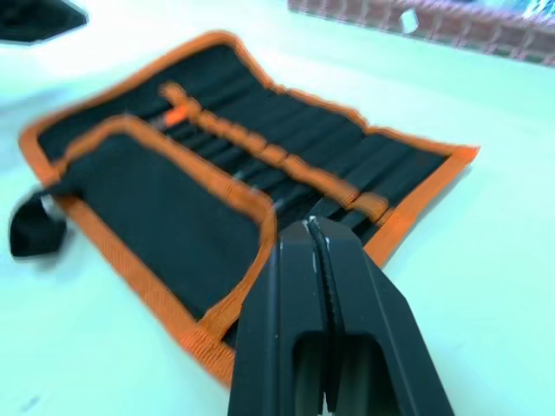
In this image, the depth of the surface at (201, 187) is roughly 173 mm.
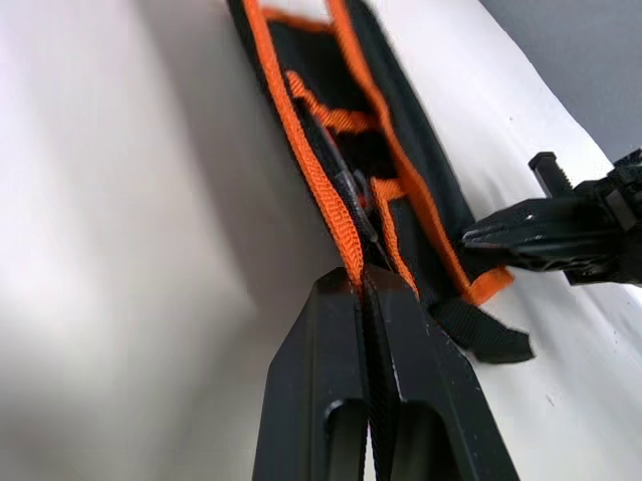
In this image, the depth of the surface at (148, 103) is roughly 119 mm.
